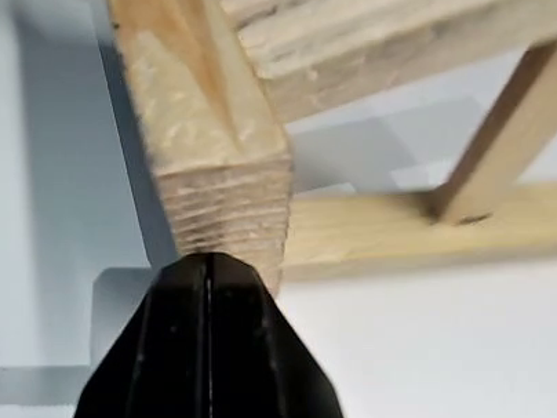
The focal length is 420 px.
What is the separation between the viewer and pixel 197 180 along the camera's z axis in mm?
85

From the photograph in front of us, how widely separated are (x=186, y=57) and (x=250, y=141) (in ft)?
0.097

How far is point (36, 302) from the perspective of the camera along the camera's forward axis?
173mm

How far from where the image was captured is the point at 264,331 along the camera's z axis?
6.7 centimetres

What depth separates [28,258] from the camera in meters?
0.183

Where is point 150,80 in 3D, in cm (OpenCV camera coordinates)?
(-2.9, -2.9, 9.4)

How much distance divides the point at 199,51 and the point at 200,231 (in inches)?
1.67

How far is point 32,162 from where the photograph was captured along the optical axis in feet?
0.710

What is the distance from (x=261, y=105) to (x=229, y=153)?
0.048 ft

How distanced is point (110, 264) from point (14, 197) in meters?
0.065

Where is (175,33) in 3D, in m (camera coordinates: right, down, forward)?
(-0.025, -0.043, 0.104)

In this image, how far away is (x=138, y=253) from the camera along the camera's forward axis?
19.6cm

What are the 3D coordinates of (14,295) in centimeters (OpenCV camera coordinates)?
(-11.8, 3.9, 17.2)

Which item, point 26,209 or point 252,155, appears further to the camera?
point 26,209

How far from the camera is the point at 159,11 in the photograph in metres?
0.109

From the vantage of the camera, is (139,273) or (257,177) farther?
(139,273)

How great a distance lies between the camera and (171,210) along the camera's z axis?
90 mm

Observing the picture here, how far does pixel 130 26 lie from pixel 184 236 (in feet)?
0.181

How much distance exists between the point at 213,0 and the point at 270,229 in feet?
0.203

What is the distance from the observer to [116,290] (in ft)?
0.601
